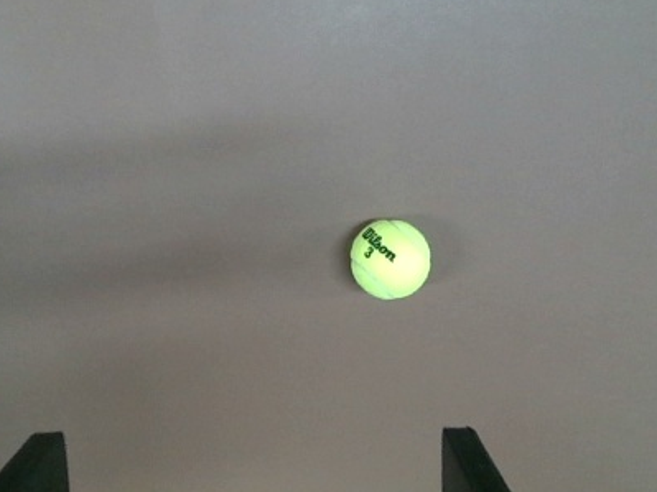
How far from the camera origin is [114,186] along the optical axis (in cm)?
55.4

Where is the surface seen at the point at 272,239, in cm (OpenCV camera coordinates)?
(-5.1, -0.7, 57.9)

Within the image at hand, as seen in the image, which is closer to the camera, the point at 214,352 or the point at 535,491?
the point at 214,352

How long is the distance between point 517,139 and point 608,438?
32.6 centimetres

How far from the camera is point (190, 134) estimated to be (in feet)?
1.79

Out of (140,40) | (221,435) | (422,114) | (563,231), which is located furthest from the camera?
(221,435)

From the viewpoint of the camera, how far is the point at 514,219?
23.08 inches

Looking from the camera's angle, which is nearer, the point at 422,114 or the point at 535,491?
the point at 422,114

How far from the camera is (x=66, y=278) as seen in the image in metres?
0.58

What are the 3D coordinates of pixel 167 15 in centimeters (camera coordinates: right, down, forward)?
(-13.4, -19.2, 51.2)

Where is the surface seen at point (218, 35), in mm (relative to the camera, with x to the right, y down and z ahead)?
(-92, -177, 520)

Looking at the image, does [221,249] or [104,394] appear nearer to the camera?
[221,249]

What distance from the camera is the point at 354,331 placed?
2.010ft

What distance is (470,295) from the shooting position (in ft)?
1.99

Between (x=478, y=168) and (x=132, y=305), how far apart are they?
0.34m

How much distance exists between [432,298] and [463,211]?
3.46 inches

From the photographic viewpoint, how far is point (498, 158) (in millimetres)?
568

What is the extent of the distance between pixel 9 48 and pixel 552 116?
1.538 ft

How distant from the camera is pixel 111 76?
52.4 cm

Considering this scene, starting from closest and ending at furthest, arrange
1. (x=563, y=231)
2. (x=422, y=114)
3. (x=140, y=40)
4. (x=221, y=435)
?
(x=140, y=40), (x=422, y=114), (x=563, y=231), (x=221, y=435)

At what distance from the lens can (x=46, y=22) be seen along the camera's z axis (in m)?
0.51

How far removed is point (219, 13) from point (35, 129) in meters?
0.19

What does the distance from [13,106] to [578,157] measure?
19.52 inches
